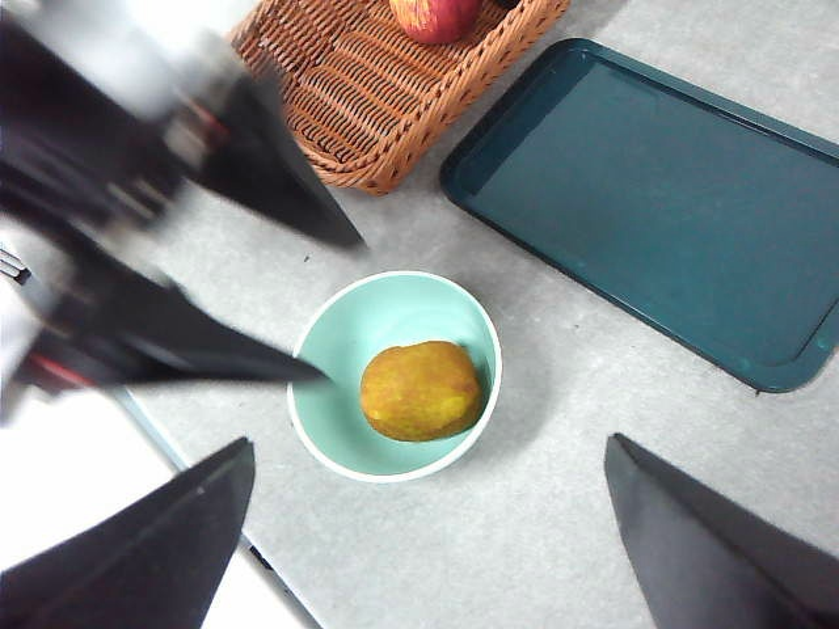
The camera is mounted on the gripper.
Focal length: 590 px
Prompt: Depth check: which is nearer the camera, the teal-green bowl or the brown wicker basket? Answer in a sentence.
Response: It's the teal-green bowl.

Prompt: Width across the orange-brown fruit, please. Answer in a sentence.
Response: It measures about 6.6cm.

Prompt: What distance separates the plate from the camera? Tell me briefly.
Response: Roughly 38.4cm.

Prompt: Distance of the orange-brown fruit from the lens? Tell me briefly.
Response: 32.0cm from the camera.

